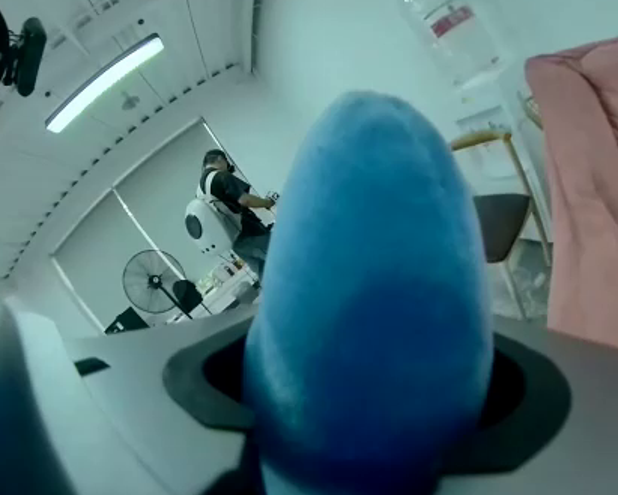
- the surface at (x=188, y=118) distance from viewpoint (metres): 2.88
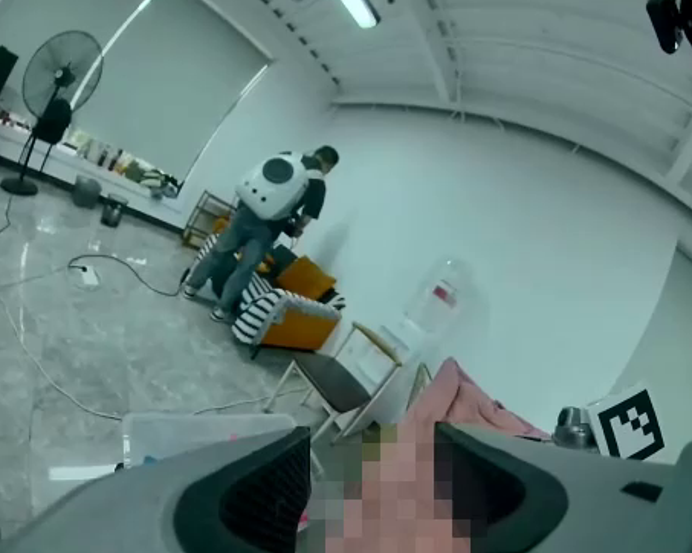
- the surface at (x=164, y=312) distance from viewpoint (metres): 1.34
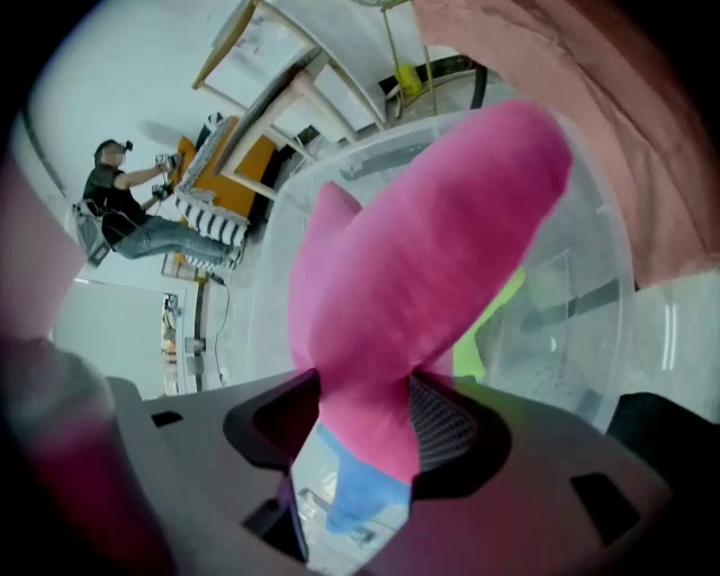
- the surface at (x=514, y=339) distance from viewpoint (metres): 0.25
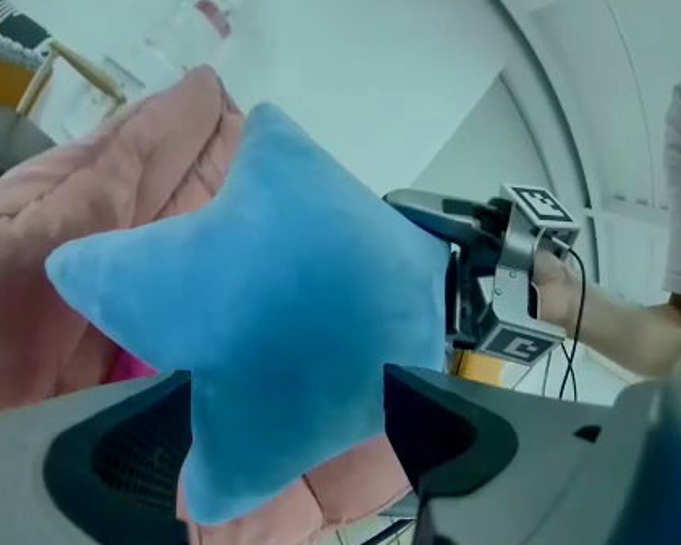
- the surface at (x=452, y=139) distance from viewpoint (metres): 1.32
